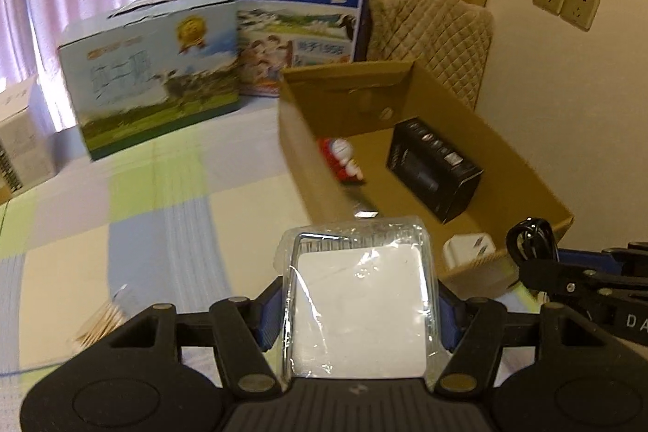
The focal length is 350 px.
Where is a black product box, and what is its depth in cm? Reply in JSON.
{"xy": [428, 165], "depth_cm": 43.2}
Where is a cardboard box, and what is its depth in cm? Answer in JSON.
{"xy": [150, 67], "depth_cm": 40.7}
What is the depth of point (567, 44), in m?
0.646
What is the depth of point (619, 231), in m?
0.661
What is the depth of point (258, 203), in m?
0.433
